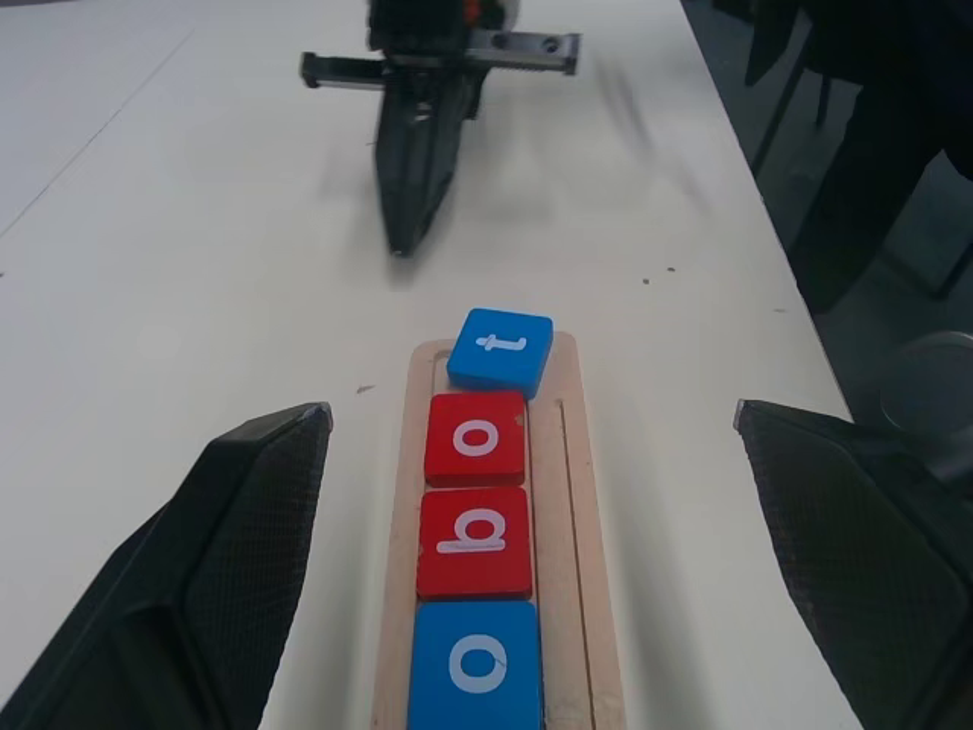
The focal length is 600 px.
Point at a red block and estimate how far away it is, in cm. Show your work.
Location: (475, 531)
Edges: (420, 543), (530, 541)
Span in the image = √((530 − 420)² + (543 − 541)²) = 110 px
Actual span ≈ 2.7 cm
Distance from the camera = focal length × actual span / span in the image = 600 × 2.7 / 110 = 14.7 cm
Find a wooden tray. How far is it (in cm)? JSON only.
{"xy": [579, 653], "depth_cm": 13.8}
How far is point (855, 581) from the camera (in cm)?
7.2
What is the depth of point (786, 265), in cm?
24.0
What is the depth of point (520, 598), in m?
0.139
